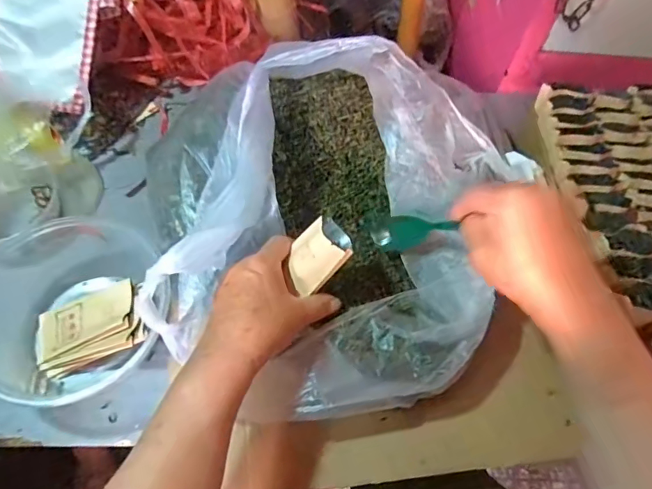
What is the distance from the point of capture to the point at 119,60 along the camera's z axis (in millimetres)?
549

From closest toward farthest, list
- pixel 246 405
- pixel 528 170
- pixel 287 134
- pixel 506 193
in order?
pixel 506 193
pixel 246 405
pixel 528 170
pixel 287 134

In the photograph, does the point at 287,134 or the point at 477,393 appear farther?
the point at 287,134

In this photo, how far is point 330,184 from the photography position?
0.542 m

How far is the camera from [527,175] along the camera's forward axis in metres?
0.483

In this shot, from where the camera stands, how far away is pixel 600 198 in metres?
0.451

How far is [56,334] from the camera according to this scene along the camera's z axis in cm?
44.2

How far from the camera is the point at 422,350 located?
41.1 centimetres

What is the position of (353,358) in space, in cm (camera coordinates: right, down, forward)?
(2.4, 9.9, 40.9)

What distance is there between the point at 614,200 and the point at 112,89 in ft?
1.827

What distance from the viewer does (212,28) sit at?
57.8 centimetres

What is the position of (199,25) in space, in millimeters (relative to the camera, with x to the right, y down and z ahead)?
(-151, -262, 563)

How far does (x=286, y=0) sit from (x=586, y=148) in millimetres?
405

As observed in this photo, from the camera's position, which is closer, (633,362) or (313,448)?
(633,362)

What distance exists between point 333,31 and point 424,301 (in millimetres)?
657

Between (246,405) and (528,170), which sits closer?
(246,405)

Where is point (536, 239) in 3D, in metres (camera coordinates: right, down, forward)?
(0.139, -0.003, 0.312)

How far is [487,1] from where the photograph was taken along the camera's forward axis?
767 mm

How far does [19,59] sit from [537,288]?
54.4cm

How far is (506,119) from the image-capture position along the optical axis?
68.4 cm

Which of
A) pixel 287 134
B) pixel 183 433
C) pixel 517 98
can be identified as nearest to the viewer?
pixel 183 433

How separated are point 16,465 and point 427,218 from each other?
0.626m

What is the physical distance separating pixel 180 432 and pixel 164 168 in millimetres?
280
